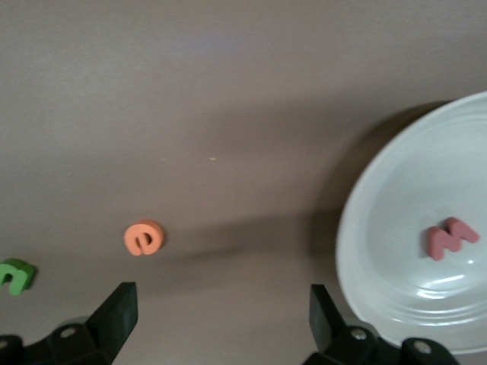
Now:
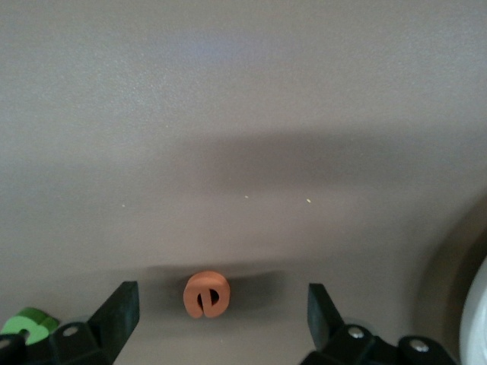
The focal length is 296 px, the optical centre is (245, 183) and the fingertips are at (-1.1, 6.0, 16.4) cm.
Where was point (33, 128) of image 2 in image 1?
out of view
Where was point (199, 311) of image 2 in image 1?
[138, 249]
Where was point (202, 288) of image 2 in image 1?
[139, 233]
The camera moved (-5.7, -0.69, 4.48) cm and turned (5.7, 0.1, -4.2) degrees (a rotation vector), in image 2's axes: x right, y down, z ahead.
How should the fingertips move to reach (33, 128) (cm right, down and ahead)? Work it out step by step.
Match in image 1: out of view, so can't triangulate
Depth ≈ 15.1 cm
Right of the camera ≈ -11.0 cm
Down from the camera ≈ -2.8 cm
Offset = (right, down, depth) − fingertips = (-11.0, -2.8, 15.1) − (-1.1, 6.0, 16.4) = (-9.9, -8.8, -1.3) cm
Would the fingertips close on that exact spot? no
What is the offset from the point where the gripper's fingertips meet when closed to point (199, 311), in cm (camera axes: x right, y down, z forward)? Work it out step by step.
Match in image 1: (138, 249)
Lens distortion: small
Corrected for the turn = (138, 249) rotated by (-5.7, -0.1, 4.2) degrees = (129, 272)
Shift in x = 129 − 199 = -70 px
Pixels from centre = 129 − 245 = -116 px
Depth = (focal length × move right − pixels from centre × move ahead) / shift = (296 × (-5.7) − (-116) × 4.48) / (-70) = (-1687.2 − (-519.68)) / (-70) = -1167.52 / (-70) = 16.7 cm
Right of the camera = (x − centre x) × depth / focal length = (199 − 245) × 16.7 / 296 = -2.6 cm
Down from the camera = (y − centre y) × depth / focal length = (311 − 183) × 16.7 / 296 = 7.2 cm
Offset = (right, down, depth) − fingertips = (-2.6, 7.2, 16.7) − (-1.1, 6.0, 16.4) = (-1.5, 1.2, 0.3) cm
Would the fingertips close on that exact spot? maybe
